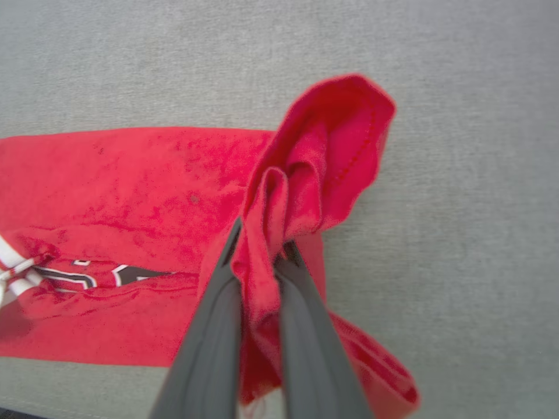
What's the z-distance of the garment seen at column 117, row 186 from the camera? 18.5 cm
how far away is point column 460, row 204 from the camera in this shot 17.5 cm
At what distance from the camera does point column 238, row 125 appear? 19.7 cm
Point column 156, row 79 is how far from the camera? 21.6 cm
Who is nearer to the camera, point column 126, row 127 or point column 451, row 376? Point column 451, row 376
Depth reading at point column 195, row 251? 17.5 cm
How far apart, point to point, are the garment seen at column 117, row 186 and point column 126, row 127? 5.3 cm
